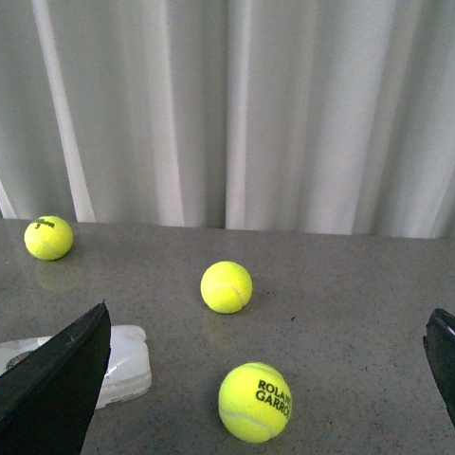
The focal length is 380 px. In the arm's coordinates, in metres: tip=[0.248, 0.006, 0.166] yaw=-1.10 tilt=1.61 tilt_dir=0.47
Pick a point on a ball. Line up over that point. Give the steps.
Ball: at (254, 402)
Going straight down, the gripper lands: below the picture
Gap right in the picture ≈ 0.009 m
Gap up in the picture ≈ 0.140 m
Picture right, in the arm's axes = (cos(yaw), sin(yaw)) = (cos(-1.10), sin(-1.10)) = (0.454, -0.891)
Picture up, in the arm's axes = (-sin(yaw), cos(yaw)) = (0.891, 0.454)
Move = gap right * picture right + gap up * picture up = 0.009 * (0.454, -0.891) + 0.140 * (0.891, 0.454) = (0.129, 0.056) m
Target = tip + move = (0.248, 0.006) + (0.129, 0.056) = (0.377, 0.062) m
Length of the move = sqrt(0.129^2 + 0.056^2) = 0.141 m
Lined up before the move (within 0.02 m)? 0.141 >= 0.02, so no
